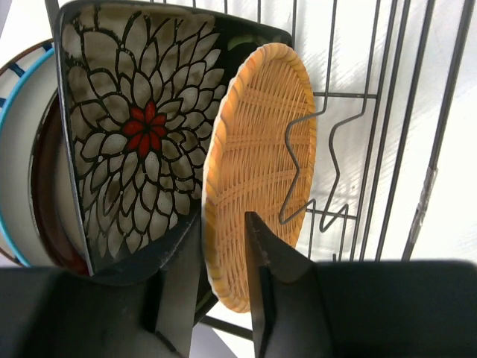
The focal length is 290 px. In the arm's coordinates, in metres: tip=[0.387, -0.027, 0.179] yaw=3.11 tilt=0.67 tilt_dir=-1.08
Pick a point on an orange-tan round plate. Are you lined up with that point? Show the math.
Orange-tan round plate: pixel (249, 168)
Going straight down, the gripper lands at: (224, 216)
Offset right in the image ≈ 0.000 m
Offset up in the image ≈ 0.017 m
Image right, in the arm's axes = (cos(yaw), sin(yaw)) = (cos(3.11), sin(3.11)) = (-1.000, 0.032)
Image up, in the arm's axes = (-sin(yaw), cos(yaw)) = (-0.032, -1.000)
Move = offset right × image right + offset up × image up = 0.000 × (-1.000, 0.032) + 0.017 × (-0.032, -1.000) = (-0.001, -0.017) m
Target = tip + move = (0.387, -0.027) + (-0.001, -0.017) = (0.386, -0.044) m
Distance to move = √((-0.001)² + (-0.017)²) = 0.017 m
Lined up (within 0.02 m)? 0.017 < 0.02, so yes
